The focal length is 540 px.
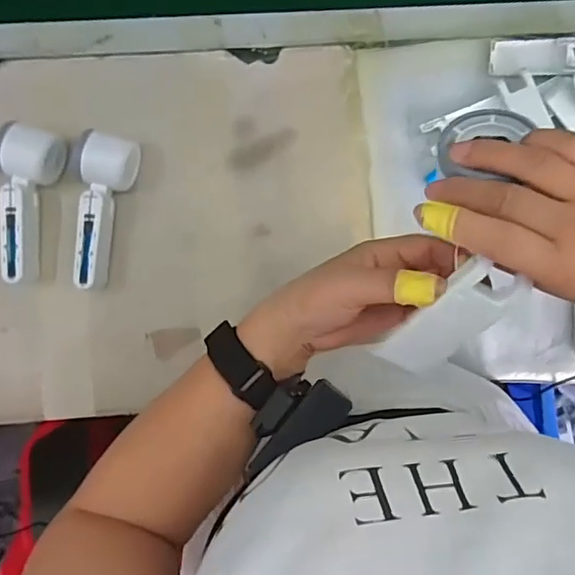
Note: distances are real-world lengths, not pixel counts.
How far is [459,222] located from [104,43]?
20.15 inches

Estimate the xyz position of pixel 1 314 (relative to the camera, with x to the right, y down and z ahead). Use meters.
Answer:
(-0.307, 0.028, 0.608)

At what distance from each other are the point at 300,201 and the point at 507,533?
442 millimetres

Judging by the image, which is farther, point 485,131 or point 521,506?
point 485,131

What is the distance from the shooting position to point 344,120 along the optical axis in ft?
2.005

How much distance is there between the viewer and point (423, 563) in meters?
0.218

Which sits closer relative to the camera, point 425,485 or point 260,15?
point 425,485

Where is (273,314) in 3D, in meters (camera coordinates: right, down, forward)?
(-0.009, 0.017, 0.356)

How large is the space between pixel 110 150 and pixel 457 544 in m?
0.496

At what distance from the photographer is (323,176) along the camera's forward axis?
0.611m

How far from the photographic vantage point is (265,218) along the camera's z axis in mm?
617

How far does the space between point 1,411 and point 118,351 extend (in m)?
0.133

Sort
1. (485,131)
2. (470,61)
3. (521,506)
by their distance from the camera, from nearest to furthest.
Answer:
(521,506), (485,131), (470,61)

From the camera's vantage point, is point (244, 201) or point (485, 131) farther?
point (244, 201)

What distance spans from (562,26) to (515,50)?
0.074 m

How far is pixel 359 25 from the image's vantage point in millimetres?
614

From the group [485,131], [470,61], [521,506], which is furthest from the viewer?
[470,61]

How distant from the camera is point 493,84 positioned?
599 mm

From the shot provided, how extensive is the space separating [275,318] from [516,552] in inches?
7.46

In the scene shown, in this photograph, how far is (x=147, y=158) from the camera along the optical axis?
2.022 feet

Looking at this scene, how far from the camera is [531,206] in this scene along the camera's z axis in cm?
26.3

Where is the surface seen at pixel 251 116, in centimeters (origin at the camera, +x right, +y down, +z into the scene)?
(-4.0, -19.6, 61.5)

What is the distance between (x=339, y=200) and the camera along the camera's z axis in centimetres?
61.3
